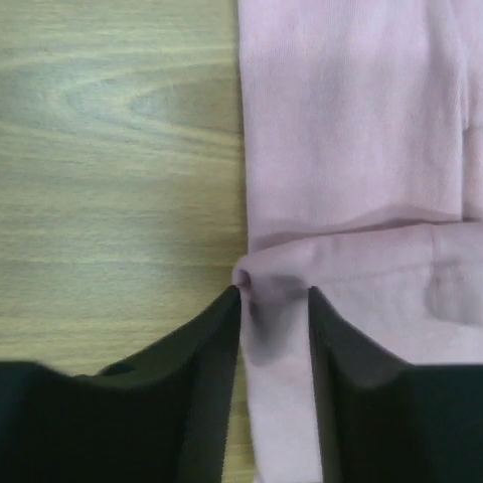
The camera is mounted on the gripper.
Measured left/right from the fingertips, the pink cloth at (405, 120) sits 2.2 in to the right.
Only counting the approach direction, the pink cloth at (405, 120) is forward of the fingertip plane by 2.5 in.
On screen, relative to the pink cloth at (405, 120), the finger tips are lower.
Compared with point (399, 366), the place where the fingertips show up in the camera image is higher.
